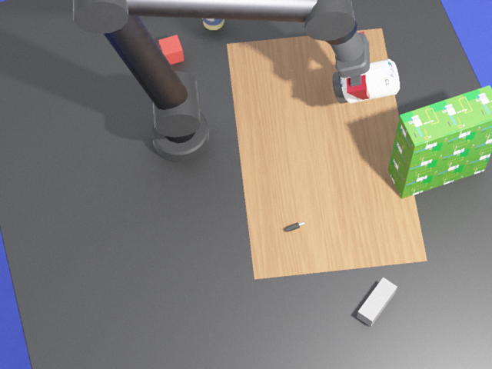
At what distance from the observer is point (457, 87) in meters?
2.10

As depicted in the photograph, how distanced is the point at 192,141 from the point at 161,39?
0.771ft

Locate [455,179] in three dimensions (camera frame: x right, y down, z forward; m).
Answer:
(0.387, -0.009, 2.005)

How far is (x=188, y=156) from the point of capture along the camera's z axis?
79.62 inches

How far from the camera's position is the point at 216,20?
2.14 metres

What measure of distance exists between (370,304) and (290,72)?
0.51 m

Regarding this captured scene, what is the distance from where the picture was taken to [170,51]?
82.85 inches

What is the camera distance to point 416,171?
6.260 feet

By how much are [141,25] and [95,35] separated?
478mm

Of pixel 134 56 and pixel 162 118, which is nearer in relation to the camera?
pixel 134 56

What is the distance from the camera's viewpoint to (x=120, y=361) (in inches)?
73.65

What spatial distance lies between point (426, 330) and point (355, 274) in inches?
6.22

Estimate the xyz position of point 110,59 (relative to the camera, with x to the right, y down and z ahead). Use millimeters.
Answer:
(-268, -247, 2143)

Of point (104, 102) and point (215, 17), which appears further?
point (104, 102)

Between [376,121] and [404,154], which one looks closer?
[404,154]

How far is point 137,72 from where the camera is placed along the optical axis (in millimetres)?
1789

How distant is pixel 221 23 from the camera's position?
2.16 m

